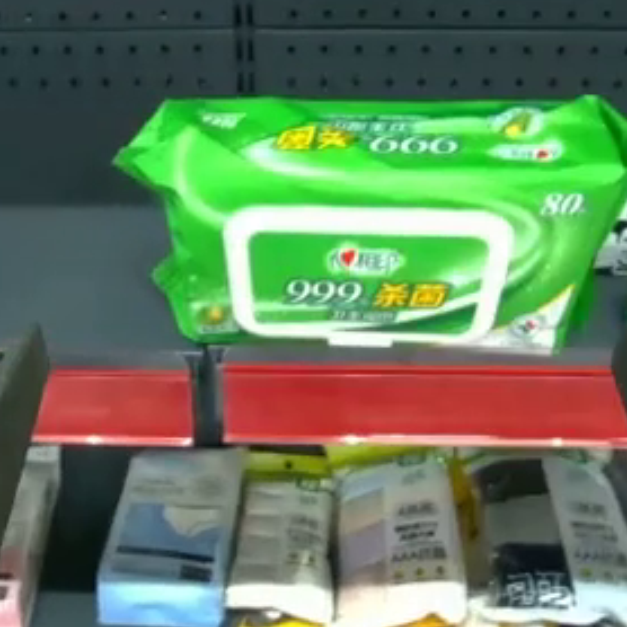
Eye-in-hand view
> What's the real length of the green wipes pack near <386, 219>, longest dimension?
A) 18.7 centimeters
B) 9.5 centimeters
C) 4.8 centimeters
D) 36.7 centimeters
A) 18.7 centimeters
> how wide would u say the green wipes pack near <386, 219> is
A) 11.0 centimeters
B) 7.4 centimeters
A) 11.0 centimeters
